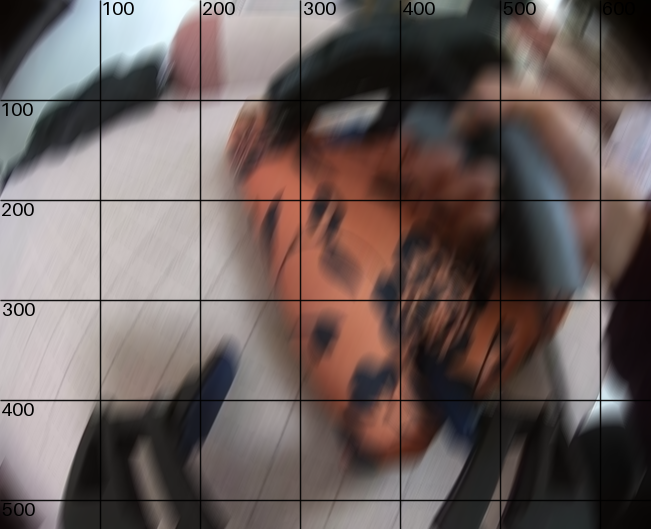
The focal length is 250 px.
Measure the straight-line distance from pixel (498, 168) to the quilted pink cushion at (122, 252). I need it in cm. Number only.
22.9
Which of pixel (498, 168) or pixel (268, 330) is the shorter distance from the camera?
pixel (498, 168)
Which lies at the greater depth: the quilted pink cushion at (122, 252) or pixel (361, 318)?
quilted pink cushion at (122, 252)
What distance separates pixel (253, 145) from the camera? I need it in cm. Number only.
13.3
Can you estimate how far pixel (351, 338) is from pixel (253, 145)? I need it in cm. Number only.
12.5
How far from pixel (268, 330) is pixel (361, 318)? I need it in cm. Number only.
6.1
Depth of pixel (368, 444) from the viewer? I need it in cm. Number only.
7.8
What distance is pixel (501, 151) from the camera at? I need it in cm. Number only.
7.6
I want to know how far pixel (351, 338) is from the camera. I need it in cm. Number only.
8.7
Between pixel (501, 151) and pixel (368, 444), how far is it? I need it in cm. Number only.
13.1
